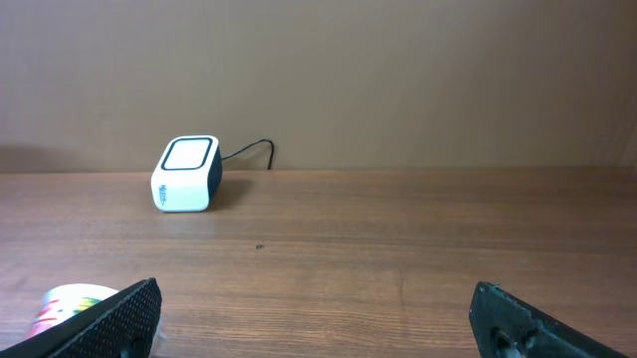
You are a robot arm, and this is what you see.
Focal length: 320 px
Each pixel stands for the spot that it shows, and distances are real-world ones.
Prompt: Give an estimate of the distance between the point at (200, 224) and the point at (349, 63).
Response: Estimated: 356 mm.

Prompt: What depth would a depth sensor at the camera report for the point at (176, 128)?
Response: Maybe 627 mm.

Prompt: Judging from the image, how far is the point at (359, 253) from the point at (601, 251)?
Response: My estimate is 289 mm.

Prompt: How far into the scene is the point at (200, 224), counting from the camera?
Response: Somewhere near 474 mm.

